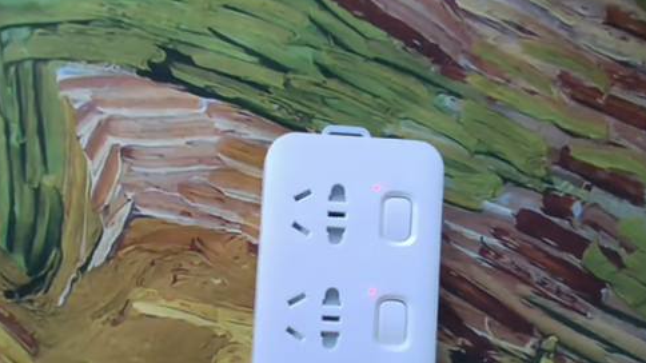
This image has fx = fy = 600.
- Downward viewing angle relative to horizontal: 80 degrees
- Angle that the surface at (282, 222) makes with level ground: 5 degrees
